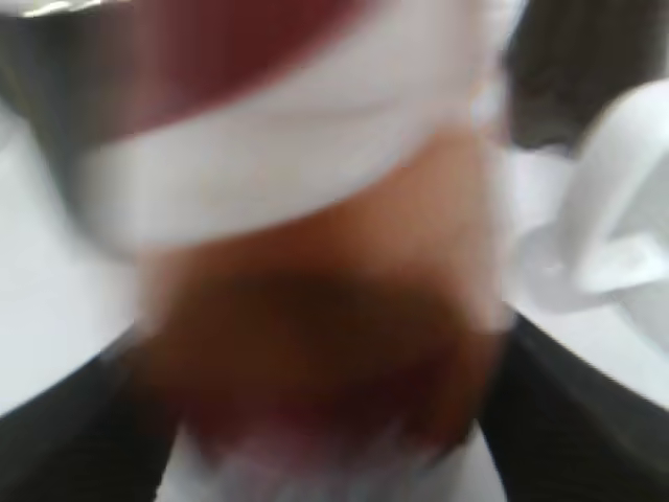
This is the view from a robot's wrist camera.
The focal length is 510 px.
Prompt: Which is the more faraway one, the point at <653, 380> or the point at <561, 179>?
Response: The point at <561, 179>

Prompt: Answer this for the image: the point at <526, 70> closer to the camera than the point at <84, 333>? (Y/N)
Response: N

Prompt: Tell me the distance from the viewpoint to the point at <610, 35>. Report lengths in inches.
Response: 7.2 inches

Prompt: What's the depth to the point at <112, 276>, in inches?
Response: 7.2 inches

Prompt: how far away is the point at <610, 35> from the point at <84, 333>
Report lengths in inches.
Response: 8.1 inches

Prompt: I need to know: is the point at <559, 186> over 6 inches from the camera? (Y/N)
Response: Y

